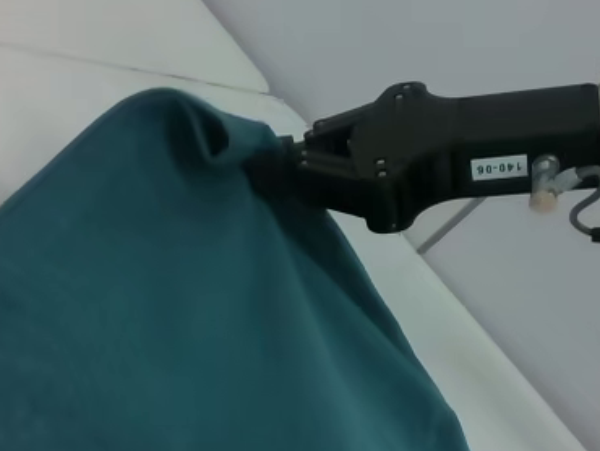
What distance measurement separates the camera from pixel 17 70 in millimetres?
512

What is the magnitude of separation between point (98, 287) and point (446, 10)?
47.1 centimetres

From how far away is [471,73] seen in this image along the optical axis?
2.537 feet

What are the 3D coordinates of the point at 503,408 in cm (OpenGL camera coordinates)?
(13.8, -12.5, -67.8)

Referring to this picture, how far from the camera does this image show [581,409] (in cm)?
74.9

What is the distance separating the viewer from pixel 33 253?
380 millimetres

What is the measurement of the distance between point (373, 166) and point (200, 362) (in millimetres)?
124

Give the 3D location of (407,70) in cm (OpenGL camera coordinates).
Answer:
(8.4, 12.2, -79.5)

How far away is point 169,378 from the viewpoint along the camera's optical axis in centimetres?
39.0

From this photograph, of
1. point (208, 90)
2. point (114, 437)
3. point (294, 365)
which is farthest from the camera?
point (208, 90)

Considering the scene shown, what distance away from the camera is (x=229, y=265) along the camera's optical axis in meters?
0.470

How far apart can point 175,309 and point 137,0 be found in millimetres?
377

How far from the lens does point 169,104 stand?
47.5 centimetres

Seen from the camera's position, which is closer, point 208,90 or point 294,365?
point 294,365

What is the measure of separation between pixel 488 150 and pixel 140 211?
0.158 m

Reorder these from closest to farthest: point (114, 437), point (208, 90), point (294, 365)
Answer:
point (114, 437), point (294, 365), point (208, 90)

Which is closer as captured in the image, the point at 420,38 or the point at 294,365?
the point at 294,365

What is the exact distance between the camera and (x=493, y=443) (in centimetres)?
62.0

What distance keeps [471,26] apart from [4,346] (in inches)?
20.78

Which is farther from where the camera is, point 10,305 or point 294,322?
point 294,322

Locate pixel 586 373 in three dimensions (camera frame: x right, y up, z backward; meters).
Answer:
(0.212, -0.111, -0.746)

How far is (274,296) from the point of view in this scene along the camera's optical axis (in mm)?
477

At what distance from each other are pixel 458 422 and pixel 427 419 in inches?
1.07
